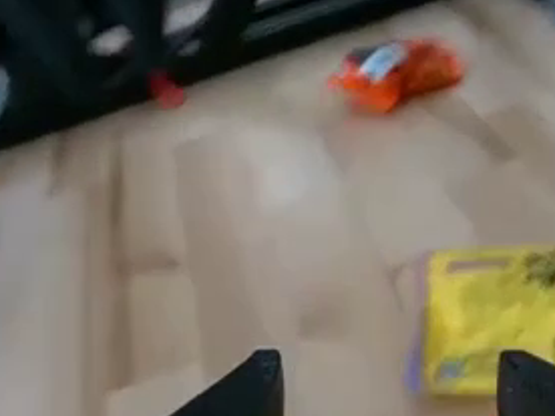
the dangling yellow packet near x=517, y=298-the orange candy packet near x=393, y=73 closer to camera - The dangling yellow packet.
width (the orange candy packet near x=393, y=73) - 3.7 cm.
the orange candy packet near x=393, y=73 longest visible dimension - 7.2 cm.
